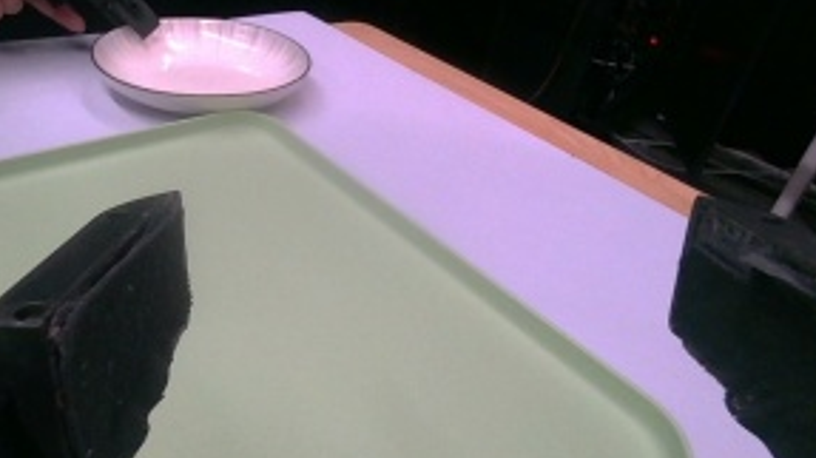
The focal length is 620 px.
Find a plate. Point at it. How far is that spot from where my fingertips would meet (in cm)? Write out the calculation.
Where the fingertips would meet: at (417, 246), depth ≈ 11.2 cm
Plate: at (211, 64), depth ≈ 59.2 cm
Forward = object depth − fingertip depth = 59.2 − 11.2 = 48.0 cm
Right of the fingertips ≈ -15.8 cm
Down from the fingertips ≈ -14.0 cm
Distance = √(forward² + right² + down²) = √(48.0² + (-15.8)² + (-14.0)²) = 52.4 cm
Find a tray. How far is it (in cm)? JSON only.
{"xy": [385, 408], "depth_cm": 28.2}
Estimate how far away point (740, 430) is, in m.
0.295
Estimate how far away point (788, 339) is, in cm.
7.0
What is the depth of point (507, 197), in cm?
45.3
